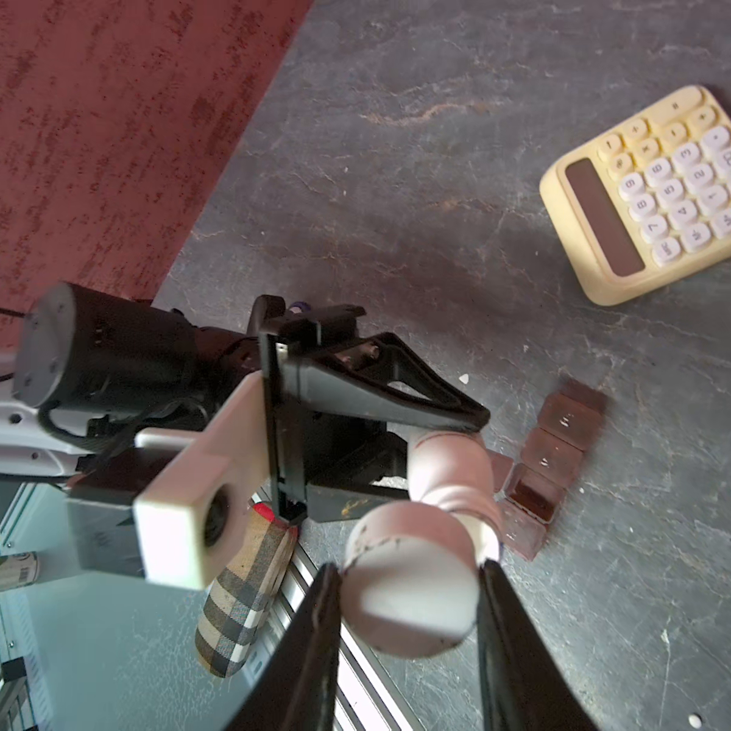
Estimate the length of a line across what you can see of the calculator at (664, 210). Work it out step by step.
Physical size ≈ 12.6 cm
Opposite edges: (616, 126), (699, 270)
Size in the image = sqrt((699 - 616)^2 + (270 - 126)^2) = 166 px
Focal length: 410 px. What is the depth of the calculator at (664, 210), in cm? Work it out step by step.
Distance from the camera = focal length * physical size / size in the image = 410 * 12.6 / 166 = 31.1 cm
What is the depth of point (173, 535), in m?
0.13
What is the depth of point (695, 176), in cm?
29.0
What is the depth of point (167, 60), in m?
0.57
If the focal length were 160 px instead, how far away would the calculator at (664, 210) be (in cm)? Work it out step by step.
Distance from the camera = focal length * physical size / size in the image = 160 * 12.6 / 166 = 12.1 cm
